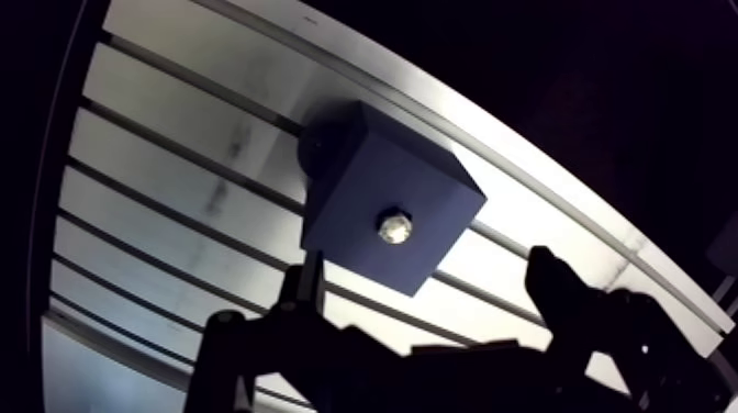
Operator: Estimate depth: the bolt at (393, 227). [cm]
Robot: approximately 21.6 cm
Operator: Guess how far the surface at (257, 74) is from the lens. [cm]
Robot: approximately 24.9 cm
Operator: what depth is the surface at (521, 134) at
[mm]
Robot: approximately 275 mm
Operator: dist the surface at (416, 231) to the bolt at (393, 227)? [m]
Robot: approximately 0.016 m
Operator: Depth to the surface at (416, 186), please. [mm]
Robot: approximately 212 mm
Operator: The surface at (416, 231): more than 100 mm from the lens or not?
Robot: yes
